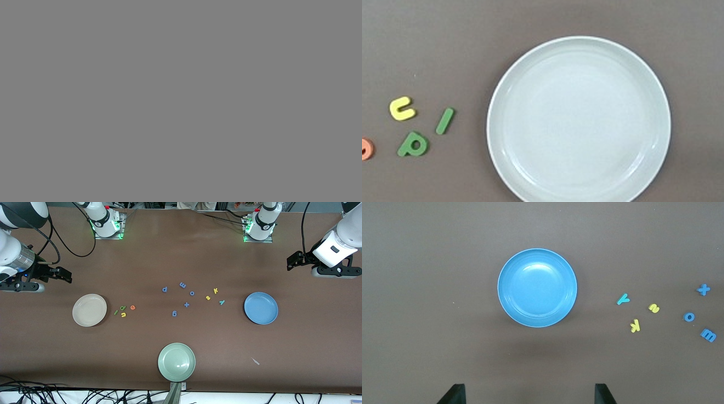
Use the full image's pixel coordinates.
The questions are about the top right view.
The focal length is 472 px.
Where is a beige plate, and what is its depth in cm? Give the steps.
Pixel: (580, 125)
Edge pixels: (486, 127), (671, 127)
Span in pixels = 671 − 486 = 185 px
Real span ≈ 19.9 cm
Depth = focal length × real span ÷ span in pixels = 472 × 19.9 ÷ 185 = 50.8 cm
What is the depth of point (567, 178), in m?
0.54
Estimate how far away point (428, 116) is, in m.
0.53
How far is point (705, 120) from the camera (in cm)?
52.9
